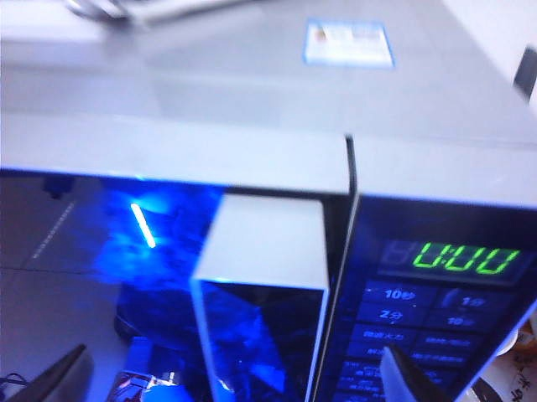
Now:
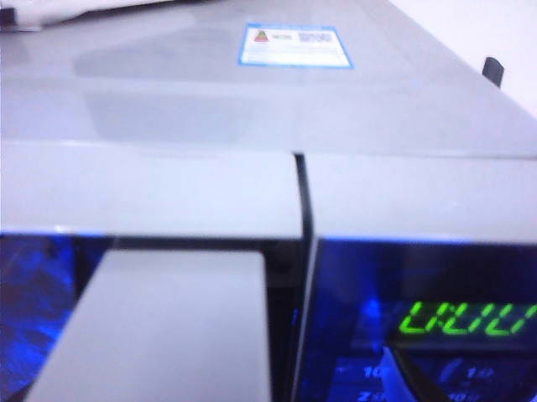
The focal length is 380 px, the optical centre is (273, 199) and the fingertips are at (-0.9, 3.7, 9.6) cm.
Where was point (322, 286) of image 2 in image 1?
[360, 227]
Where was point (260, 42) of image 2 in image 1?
[320, 39]
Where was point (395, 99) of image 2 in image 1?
[425, 93]
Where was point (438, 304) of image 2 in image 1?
[442, 246]
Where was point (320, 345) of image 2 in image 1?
[355, 271]
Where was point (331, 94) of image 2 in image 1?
[374, 88]
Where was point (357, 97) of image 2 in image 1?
[394, 91]
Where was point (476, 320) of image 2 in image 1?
[470, 260]
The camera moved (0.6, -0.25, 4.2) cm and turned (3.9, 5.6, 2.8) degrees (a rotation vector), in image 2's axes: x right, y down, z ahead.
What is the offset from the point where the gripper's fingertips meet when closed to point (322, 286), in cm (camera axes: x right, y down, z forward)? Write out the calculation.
Match in image 1: (360, 227)
Lens distortion: small
Without the rotation = (360, 227) rotated by (-3.9, -5.6, -2.8) degrees = (324, 249)
Disparity in y = 249 - 286 = -37 px
Pixels from centre = 249 - 199 = 50 px
Depth = (focal length · move down - pixels from centre · move ahead) / disparity = (380 · (-0.25) - 50 · 4.2) / (-37) = (-95 - 210) / (-37) = -305 / (-37) = 8.2 cm
Right of the camera = (x - centre x) · depth / focal length = (322 - 273) · 8.2 / 380 = 1.1 cm
Down from the camera = (y - centre y) · depth / focal length = (286 - 199) · 8.2 / 380 = 1.9 cm
From the fingertips = (right, down, depth) - fingertips = (1.1, 1.9, 8.2) - (-0.9, 3.7, 9.6) = (2.0, -1.8, -1.4) cm
Would closing now pinch that exact spot? no
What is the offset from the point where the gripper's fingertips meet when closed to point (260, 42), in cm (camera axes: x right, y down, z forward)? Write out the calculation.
Match in image 1: (320, 39)
Lens distortion: small
Without the rotation = (320, 39) rotated by (-3.9, -5.6, -2.8) degrees = (275, 68)
Disparity in y = 68 - 42 = 26 px
Pixels from centre = 68 - 199 = -131 px
Depth = (focal length · move down - pixels from centre · move ahead) / disparity = (380 · (-0.25) - (-131) · 4.2) / 26 = (-95 - (-550.2)) / 26 = 455.2 / 26 = 17.5 cm
Right of the camera = (x - centre x) · depth / focal length = (260 - 273) · 17.5 / 380 = -0.6 cm
Down from the camera = (y - centre y) · depth / focal length = (42 - 199) · 17.5 / 380 = -7.2 cm
From the fingertips = (right, down, depth) - fingertips = (-0.6, -7.2, 17.5) - (-0.9, 3.7, 9.6) = (0.3, -10.9, 7.9) cm
Would closing now pinch that exact spot? no
